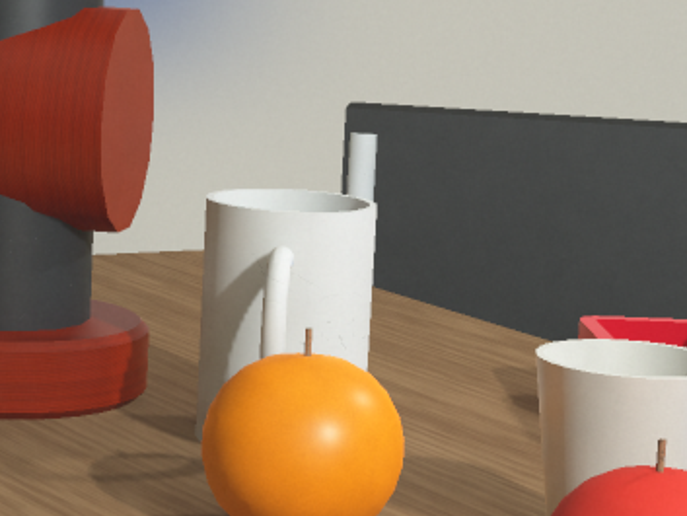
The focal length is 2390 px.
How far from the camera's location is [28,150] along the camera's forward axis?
1.042 m

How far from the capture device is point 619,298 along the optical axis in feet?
8.142

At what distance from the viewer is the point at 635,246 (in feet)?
8.111

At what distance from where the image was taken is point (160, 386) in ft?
3.725

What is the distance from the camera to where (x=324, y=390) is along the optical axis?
85.6cm

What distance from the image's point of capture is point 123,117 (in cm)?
107.3

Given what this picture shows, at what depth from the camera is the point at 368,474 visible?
857 millimetres

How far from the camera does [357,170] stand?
2464mm
